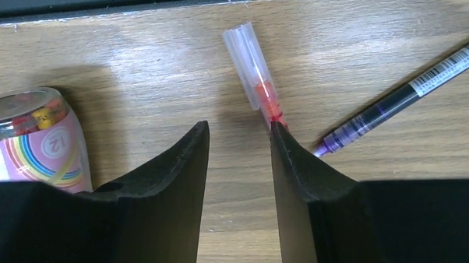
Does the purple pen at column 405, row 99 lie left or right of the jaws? From what I can see, right.
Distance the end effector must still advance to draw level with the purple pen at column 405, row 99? 1.0 cm in the pointing direction.
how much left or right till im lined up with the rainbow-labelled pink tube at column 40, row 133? Around 8.9 cm to the left.
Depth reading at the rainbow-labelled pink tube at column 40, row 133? About 13.7 cm from the camera.
